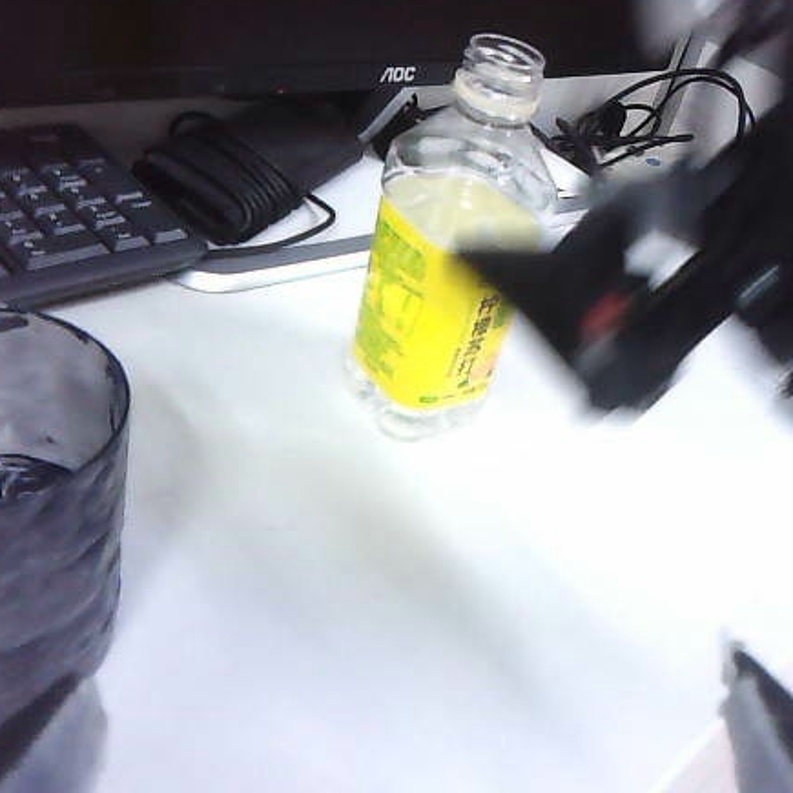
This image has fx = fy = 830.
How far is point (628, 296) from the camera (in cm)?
23.3
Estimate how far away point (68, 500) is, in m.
0.191
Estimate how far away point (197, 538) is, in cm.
29.9
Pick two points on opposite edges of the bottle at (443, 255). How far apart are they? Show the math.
Actual span ≈ 17.2 cm
Endpoints: (382, 429), (519, 41)
Apparent span = √((519 − 382)² + (429 − 41)²) = 411 px
